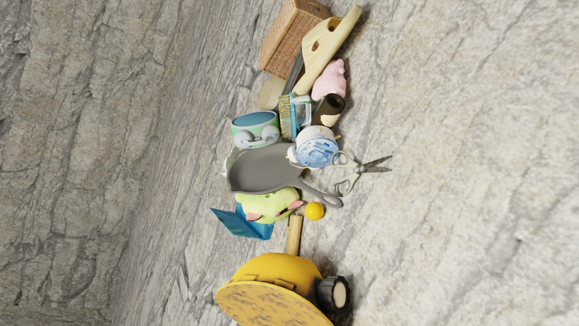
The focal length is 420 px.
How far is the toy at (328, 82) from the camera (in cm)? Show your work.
Opposite edges: (341, 58), (341, 96)
Actual size parallel to the image plane: about 8.2 cm
Size in the image = 96 - 58 = 38 px
Depth = focal length * actual size / size in the image = 420 * 8.2 / 38 = 90.6 cm
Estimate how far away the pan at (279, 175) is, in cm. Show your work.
Opposite edges: (227, 181), (340, 199)
Actual size parallel to the image plane: about 26.1 cm
Size in the image = sqrt((340 - 227)^2 + (199 - 181)^2) = 114 px
Depth = focal length * actual size / size in the image = 420 * 26.1 / 114 = 96.2 cm
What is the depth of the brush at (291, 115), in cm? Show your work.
Opposite edges: (291, 92), (291, 137)
Actual size parallel to the image plane: about 10.8 cm
Size in the image = 137 - 92 = 45 px
Depth = focal length * actual size / size in the image = 420 * 10.8 / 45 = 100.8 cm
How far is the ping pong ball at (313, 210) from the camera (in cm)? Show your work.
Opposite edges: (304, 211), (324, 211)
Actual size parallel to the image plane: about 4.2 cm
Size in the image = 324 - 304 = 20 px
Depth = focal length * actual size / size in the image = 420 * 4.2 / 20 = 88.2 cm
